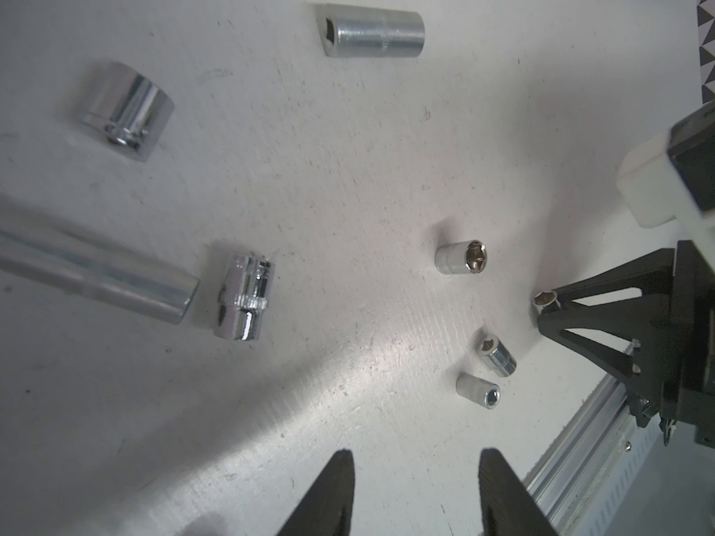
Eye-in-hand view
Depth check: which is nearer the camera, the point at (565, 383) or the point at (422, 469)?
point at (422, 469)
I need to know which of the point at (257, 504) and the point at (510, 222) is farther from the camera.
point at (510, 222)
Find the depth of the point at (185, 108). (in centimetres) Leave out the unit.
11.6
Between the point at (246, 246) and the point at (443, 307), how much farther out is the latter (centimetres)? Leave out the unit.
4.3
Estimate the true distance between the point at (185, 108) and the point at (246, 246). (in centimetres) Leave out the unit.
4.8
